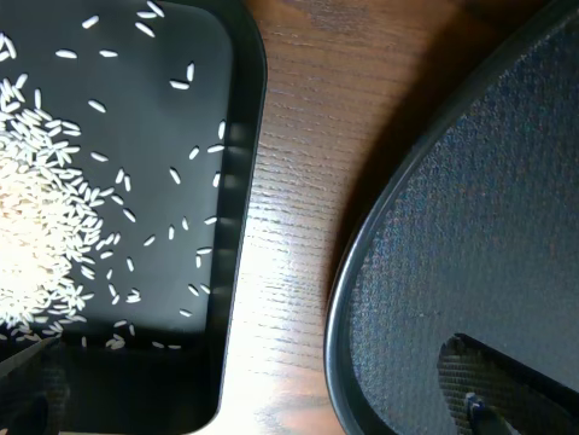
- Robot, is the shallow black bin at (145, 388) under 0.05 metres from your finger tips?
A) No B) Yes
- A
